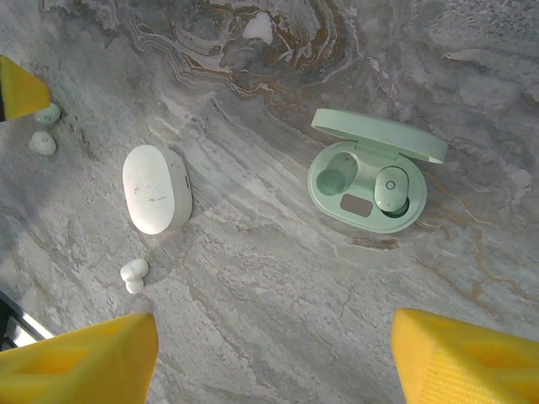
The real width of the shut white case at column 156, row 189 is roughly 4 cm.
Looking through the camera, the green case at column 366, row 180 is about 16 cm away.
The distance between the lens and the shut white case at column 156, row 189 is 21 cm.
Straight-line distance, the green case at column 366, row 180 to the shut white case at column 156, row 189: 13 cm.
